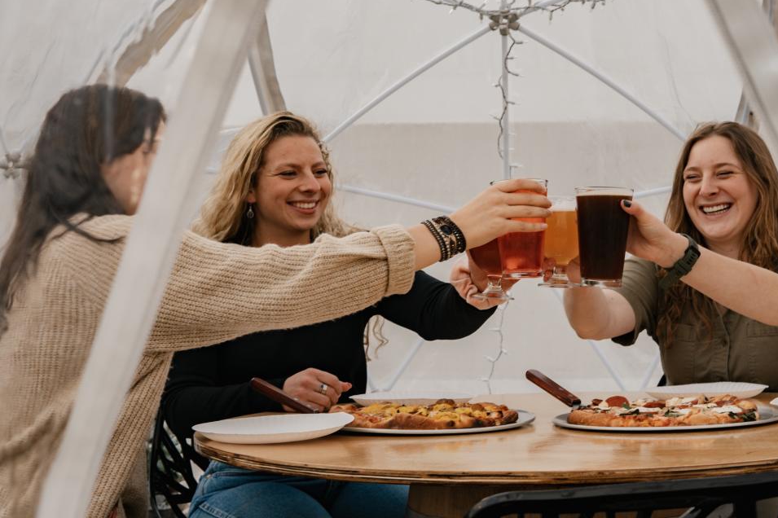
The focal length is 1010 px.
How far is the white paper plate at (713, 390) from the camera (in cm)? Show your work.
Edge pixels: (646, 390), (764, 390)
Actual span parallel to the image plane ≈ 36.8 cm
Span in the image = 764 - 646 = 118 px
Depth = focal length * actual span / span in the image = 1010 * 36.8 / 118 = 315.0 cm
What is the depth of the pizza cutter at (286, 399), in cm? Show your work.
Edge pixels: (251, 379), (312, 413)
Actual span parallel to the image plane ≈ 19.5 cm
Span in the image = sqrt((312 - 251)^2 + (413 - 379)^2) = 70 px
Depth = focal length * actual span / span in the image = 1010 * 19.5 / 70 = 281.4 cm
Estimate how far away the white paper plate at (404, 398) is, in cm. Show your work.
Edge pixels: (350, 398), (470, 395)
Actual span parallel to the image plane ≈ 37.7 cm
Span in the image = sqrt((470 - 350)^2 + (398 - 395)^2) = 120 px
Depth = focal length * actual span / span in the image = 1010 * 37.7 / 120 = 317.3 cm
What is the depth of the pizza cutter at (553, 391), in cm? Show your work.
Edge pixels: (526, 370), (580, 406)
Actual span parallel to the image plane ≈ 18.9 cm
Span in the image = sqrt((580 - 526)^2 + (406 - 370)^2) = 65 px
Depth = focal length * actual span / span in the image = 1010 * 18.9 / 65 = 293.7 cm
